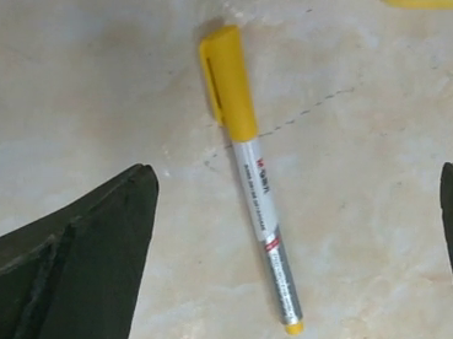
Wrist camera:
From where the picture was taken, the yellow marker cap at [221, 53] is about 7 inches away.
